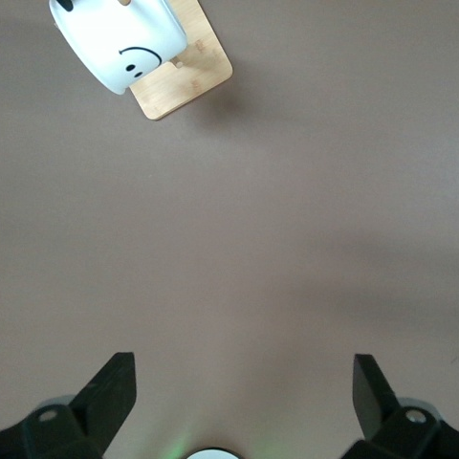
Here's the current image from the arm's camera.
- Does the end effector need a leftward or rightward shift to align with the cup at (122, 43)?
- Left.
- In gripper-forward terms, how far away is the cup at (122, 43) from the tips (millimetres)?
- I'd say 163 mm.
